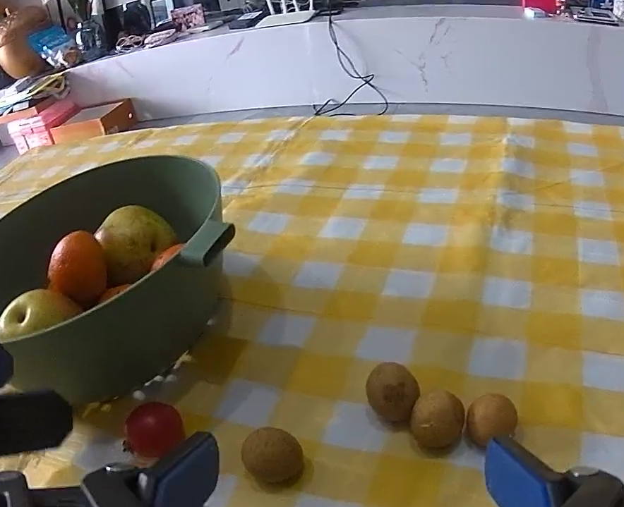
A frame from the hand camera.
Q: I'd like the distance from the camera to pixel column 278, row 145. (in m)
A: 0.555
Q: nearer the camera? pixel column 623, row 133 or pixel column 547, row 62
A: pixel column 623, row 133
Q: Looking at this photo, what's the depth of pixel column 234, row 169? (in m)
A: 0.527
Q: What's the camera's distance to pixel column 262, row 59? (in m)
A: 1.795
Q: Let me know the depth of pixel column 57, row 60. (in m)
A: 2.073
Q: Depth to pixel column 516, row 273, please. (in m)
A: 0.329
